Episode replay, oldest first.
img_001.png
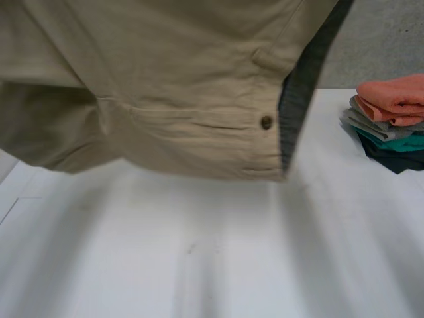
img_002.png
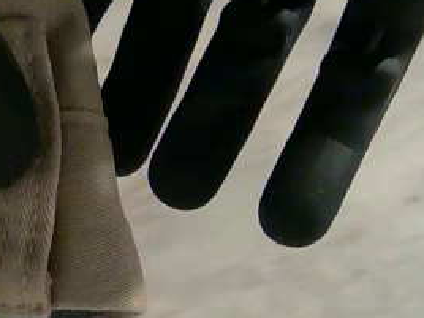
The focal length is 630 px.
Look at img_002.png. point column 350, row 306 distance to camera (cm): 75.5
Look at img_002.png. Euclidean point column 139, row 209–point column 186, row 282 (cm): 10.5
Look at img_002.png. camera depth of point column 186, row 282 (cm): 73.4
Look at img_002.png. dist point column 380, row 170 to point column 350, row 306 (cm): 18.4
